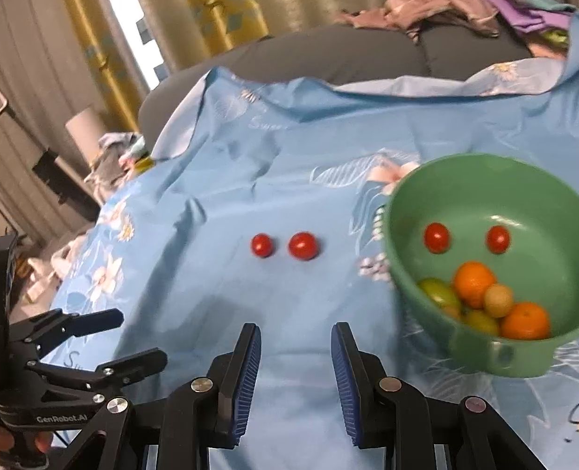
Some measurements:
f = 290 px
Query: Is the camera closer to pixel x=413, y=164 than to pixel x=533, y=351?
Result: no
Query: Judging by depth only, is pixel x=207, y=383 nearer to the viewer than pixel x=305, y=104?
Result: yes
Query: How far back from the lens is pixel x=136, y=46? A rough figure will do.
Result: approximately 88 centimetres
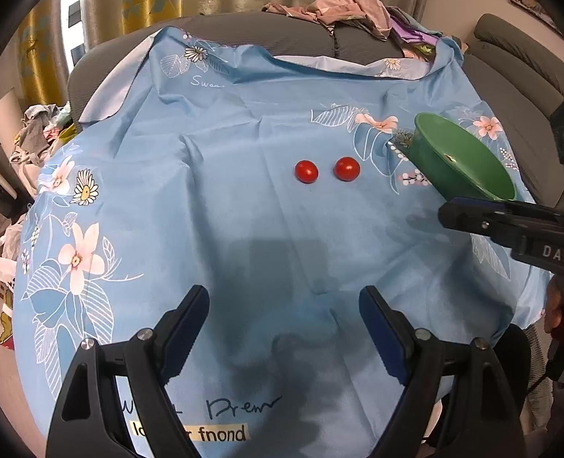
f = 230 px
Query: Is the camera closer to pixel x=130, y=199 than to pixel x=177, y=296?
Result: no
Query: Judging by depth only, is pixel x=321, y=43 nearer to the viewer than pixel x=406, y=262?
Result: no
Query: How far back from the lens is pixel x=253, y=401? A rough figure will do.
Result: approximately 12 centimetres
